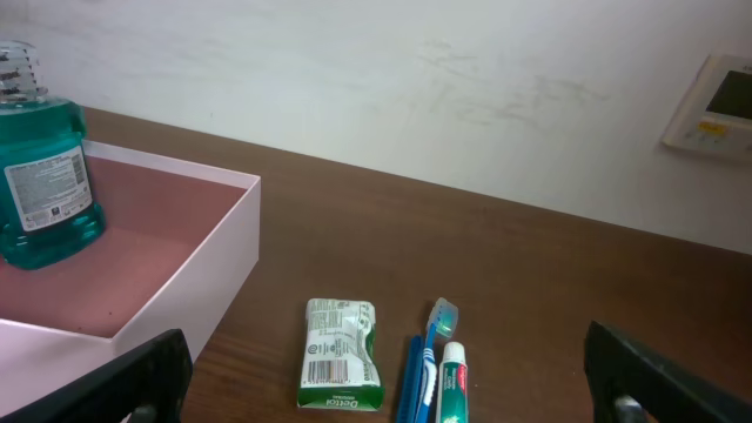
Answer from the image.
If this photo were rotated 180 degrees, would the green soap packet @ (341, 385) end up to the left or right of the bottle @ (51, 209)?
left
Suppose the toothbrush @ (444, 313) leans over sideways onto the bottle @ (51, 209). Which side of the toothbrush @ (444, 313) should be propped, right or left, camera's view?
left
